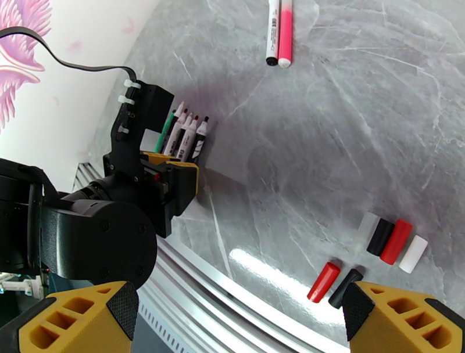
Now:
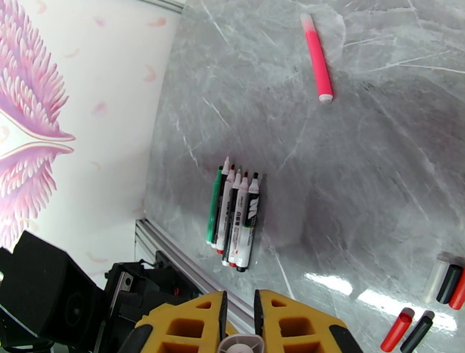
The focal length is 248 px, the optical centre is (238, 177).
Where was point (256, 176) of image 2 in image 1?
[206, 120]
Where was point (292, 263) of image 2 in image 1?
[223, 203]
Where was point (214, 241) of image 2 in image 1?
hidden
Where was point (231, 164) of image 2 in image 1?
[184, 108]
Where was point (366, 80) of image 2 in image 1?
[324, 56]
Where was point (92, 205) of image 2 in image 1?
[42, 139]
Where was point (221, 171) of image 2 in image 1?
[174, 114]
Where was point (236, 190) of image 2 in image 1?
[184, 131]
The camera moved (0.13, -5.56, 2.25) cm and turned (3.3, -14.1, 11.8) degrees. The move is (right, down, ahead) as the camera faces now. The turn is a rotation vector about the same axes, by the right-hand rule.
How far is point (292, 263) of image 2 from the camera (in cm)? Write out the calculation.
In image 1: (223, 203)
Lens distortion: too large to triangulate
Estimated depth ~ 26.4 cm
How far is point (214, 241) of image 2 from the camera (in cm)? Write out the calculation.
In image 1: hidden, so can't triangulate
Estimated depth ~ 35.8 cm
